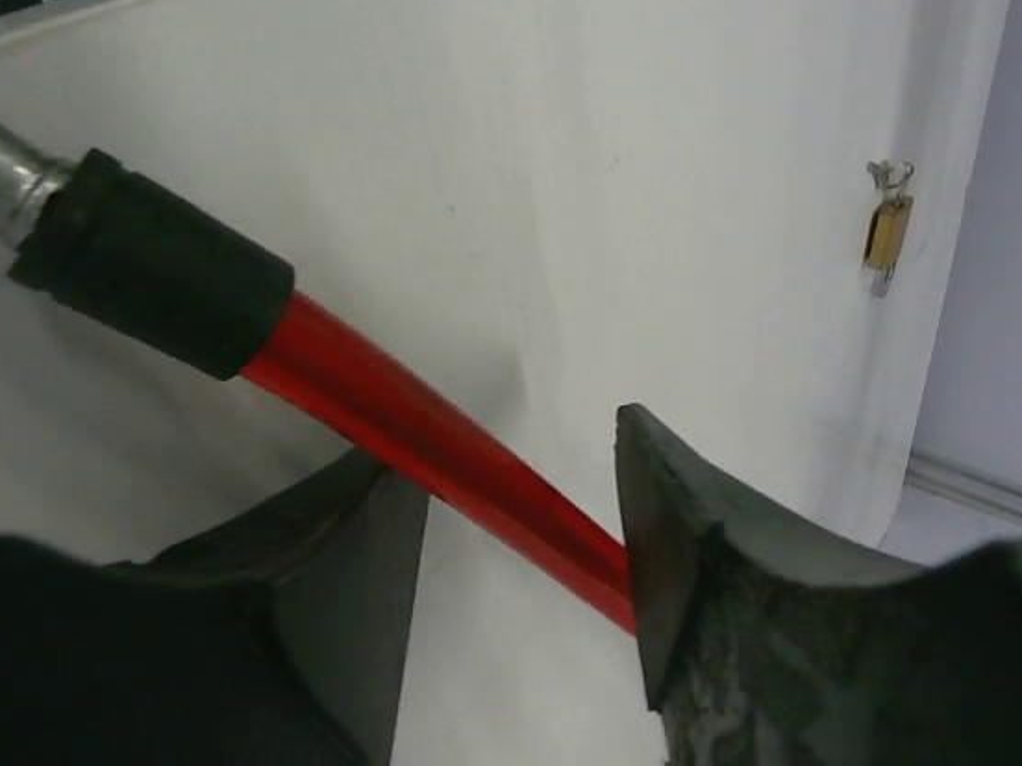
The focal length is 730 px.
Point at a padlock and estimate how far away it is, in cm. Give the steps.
Location: (889, 224)
Endpoints: (878, 270), (896, 196)
Apparent size = sqrt((896 - 878)^2 + (270 - 196)^2) = 76 px
Actual size: about 4.0 cm
Depth = focal length * actual size / apparent size = 730 * 4.0 / 76 = 38.4 cm
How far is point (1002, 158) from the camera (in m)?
0.605
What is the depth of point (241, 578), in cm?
6.1
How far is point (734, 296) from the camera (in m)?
0.268
